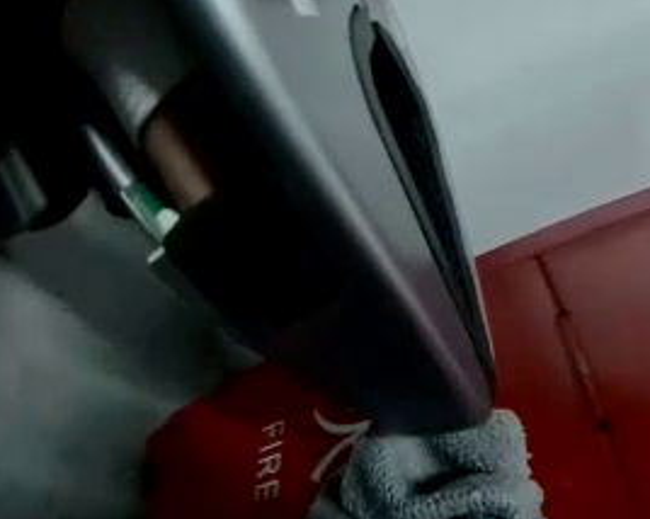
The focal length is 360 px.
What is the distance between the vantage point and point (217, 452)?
22.8 cm

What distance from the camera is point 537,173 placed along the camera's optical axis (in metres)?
0.356

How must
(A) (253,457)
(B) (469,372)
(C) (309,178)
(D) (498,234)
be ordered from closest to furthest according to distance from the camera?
(C) (309,178) → (B) (469,372) → (A) (253,457) → (D) (498,234)

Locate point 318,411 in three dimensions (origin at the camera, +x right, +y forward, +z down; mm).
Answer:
(-7, 183, 75)

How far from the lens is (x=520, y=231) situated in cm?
39.6

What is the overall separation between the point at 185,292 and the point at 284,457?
6.18 inches

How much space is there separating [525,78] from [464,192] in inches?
5.27

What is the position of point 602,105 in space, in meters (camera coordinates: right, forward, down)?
(0.253, 0.303, -0.176)

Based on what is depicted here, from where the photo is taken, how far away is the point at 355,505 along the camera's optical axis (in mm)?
99

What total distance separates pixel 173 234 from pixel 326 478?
0.463 ft

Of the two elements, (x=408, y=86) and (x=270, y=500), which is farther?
(x=270, y=500)

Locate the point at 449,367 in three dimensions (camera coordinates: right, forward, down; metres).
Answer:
(0.021, 0.059, 0.018)

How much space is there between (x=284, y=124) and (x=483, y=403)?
0.064 m

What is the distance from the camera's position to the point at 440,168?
3.61 inches

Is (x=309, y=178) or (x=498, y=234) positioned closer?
(x=309, y=178)

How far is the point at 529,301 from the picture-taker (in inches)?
5.35

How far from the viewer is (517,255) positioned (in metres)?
0.160

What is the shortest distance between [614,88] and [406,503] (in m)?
0.410

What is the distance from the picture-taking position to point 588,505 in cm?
6.8

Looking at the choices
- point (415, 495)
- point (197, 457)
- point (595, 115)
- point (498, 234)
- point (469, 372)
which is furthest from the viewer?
point (498, 234)

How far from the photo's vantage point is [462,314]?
0.069 metres

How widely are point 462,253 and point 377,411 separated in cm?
4.4

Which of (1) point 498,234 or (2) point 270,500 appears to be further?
(1) point 498,234
